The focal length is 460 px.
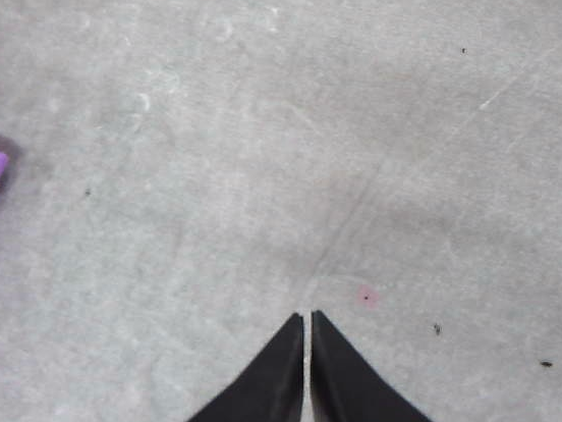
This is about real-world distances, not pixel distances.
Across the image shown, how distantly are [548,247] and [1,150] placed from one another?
0.962ft

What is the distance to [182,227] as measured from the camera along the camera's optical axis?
0.244 m

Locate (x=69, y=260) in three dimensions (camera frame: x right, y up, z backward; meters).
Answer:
(-0.109, -0.026, -0.247)

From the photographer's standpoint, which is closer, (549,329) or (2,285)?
(549,329)

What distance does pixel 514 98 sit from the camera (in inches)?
9.49

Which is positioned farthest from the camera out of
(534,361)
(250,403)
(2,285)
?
(2,285)

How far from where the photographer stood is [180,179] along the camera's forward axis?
0.250 metres

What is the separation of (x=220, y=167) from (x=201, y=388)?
0.112 meters

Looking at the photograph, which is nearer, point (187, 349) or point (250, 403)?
point (250, 403)

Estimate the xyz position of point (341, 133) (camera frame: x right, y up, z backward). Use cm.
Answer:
(3.3, 4.2, -24.7)

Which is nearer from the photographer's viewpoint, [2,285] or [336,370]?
[336,370]

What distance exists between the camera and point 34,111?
0.266 metres

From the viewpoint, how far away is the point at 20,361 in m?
0.238

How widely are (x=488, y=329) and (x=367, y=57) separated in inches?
6.14

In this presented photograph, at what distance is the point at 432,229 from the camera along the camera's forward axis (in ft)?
0.758

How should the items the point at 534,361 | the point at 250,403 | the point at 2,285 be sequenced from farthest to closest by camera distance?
the point at 2,285
the point at 534,361
the point at 250,403

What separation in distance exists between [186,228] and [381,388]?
17.6 centimetres

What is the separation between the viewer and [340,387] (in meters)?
0.083

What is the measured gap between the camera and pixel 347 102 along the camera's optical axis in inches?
9.83

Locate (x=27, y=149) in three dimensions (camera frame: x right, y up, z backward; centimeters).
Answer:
(-13.8, 3.4, -26.2)

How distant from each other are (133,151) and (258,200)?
2.89 inches

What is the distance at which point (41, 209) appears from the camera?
25.4 cm

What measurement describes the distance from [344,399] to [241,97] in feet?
0.667
